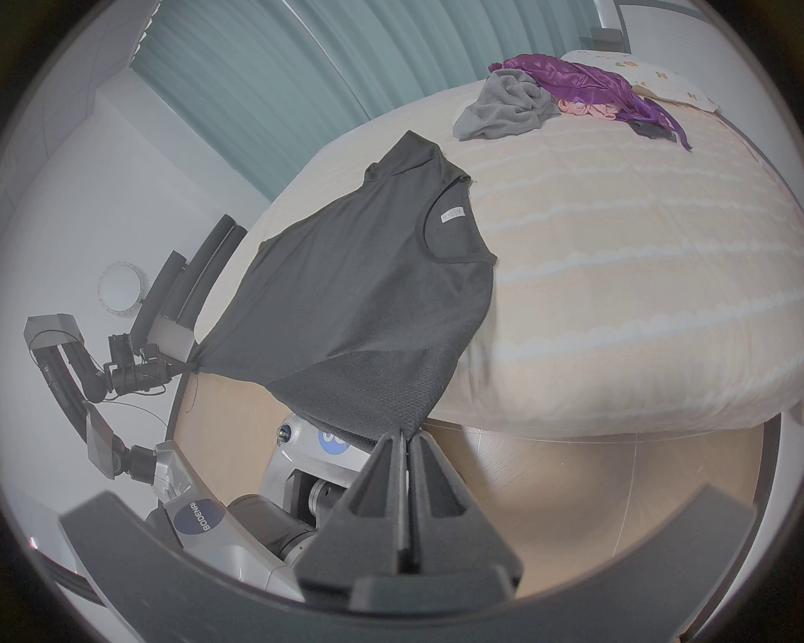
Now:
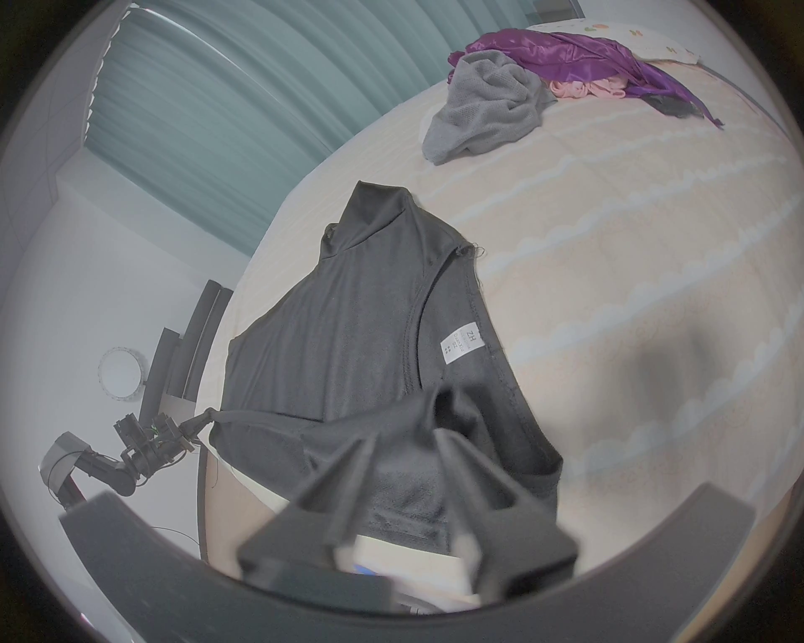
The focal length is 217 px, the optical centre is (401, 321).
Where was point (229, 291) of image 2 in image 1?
[242, 229]
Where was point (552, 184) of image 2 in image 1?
[527, 160]
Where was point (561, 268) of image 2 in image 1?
[515, 196]
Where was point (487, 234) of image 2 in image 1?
[479, 178]
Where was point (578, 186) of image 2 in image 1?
[542, 162]
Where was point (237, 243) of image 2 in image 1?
[260, 184]
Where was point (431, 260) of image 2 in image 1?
[444, 182]
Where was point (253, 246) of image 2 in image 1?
[274, 191]
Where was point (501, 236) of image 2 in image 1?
[486, 181]
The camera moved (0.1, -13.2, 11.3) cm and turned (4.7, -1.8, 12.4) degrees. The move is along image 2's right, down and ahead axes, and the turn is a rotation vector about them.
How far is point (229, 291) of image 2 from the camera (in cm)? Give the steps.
Same point in image 1: (242, 229)
Lens distortion: too large to triangulate
Depth by eye ≈ 190.7 cm
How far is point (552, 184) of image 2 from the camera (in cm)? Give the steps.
Same point in image 1: (527, 160)
Lens distortion: too large to triangulate
Depth by eye ≈ 16.1 cm
